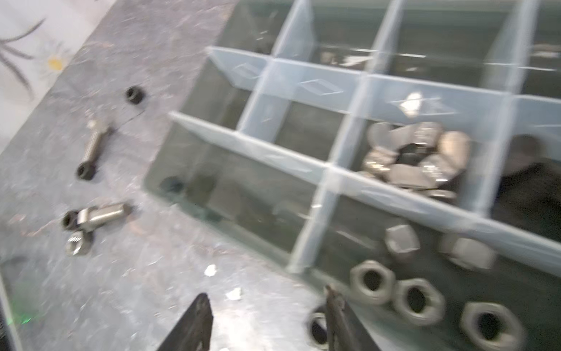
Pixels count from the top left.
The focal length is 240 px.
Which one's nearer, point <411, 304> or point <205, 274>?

point <411, 304>

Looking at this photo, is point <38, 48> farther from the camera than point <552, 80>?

yes

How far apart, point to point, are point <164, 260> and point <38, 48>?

46.7cm

